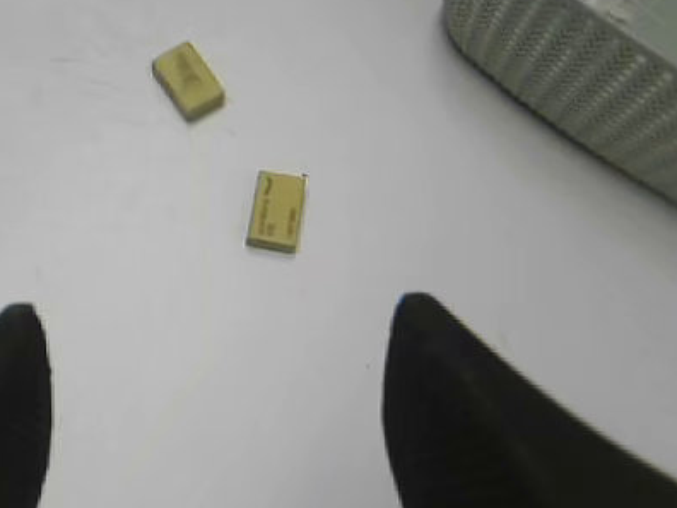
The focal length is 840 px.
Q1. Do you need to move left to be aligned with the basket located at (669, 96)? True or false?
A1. False.

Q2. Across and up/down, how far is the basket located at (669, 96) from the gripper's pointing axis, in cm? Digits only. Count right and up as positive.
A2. [17.0, -2.6]

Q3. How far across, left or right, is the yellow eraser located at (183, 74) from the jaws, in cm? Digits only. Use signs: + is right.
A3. -1.3

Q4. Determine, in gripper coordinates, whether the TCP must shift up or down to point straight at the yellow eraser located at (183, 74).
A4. down

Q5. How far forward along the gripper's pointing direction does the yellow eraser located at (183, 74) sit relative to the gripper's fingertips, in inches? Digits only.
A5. 10.3

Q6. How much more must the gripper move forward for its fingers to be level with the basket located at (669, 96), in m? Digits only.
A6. 0.196

